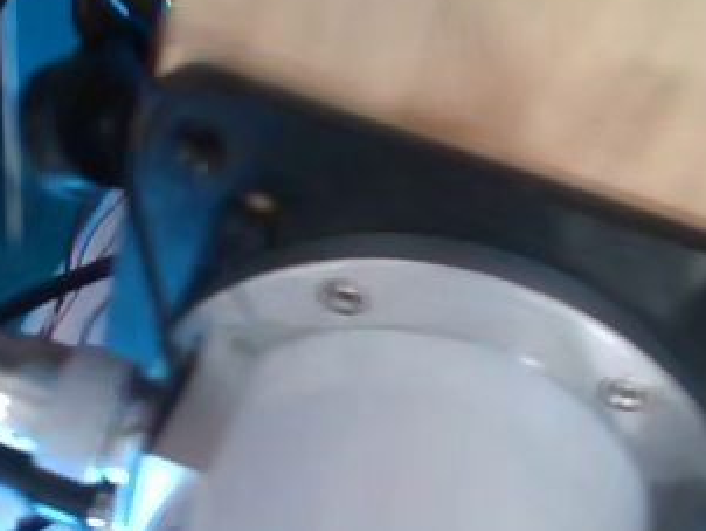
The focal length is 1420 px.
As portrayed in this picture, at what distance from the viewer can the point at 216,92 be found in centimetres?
24.8

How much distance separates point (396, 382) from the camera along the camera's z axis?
247mm

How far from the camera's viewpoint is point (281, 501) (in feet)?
0.745

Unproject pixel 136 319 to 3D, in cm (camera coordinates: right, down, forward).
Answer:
(-4.3, 1.1, 28.1)

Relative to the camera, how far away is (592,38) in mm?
232

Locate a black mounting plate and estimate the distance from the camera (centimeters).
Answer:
[704, 354], 25.7 centimeters

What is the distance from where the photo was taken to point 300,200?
0.844 ft

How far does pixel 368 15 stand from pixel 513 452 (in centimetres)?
7.7

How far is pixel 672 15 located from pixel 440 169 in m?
0.045

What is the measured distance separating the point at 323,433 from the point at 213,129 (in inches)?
2.26

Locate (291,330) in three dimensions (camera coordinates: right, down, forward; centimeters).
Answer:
(-1.2, 1.2, 26.5)

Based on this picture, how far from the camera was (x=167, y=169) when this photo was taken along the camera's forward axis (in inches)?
10.24

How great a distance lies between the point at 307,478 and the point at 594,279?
6.3 cm

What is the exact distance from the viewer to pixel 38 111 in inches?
10.19

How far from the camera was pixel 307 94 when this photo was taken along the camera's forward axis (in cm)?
25.0
